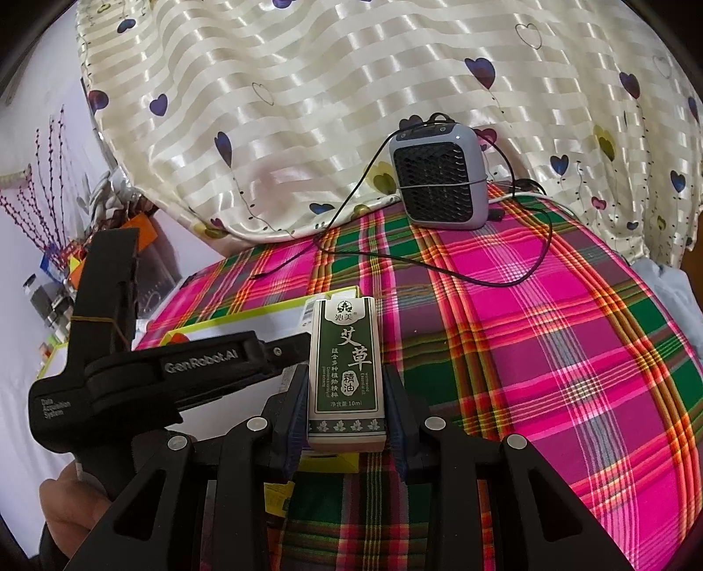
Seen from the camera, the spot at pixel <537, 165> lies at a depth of 36.0 cm.
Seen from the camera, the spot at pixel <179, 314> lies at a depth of 43.7 cm.
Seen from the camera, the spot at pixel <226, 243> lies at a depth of 52.2 cm.
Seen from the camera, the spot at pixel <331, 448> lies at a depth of 9.8 cm.
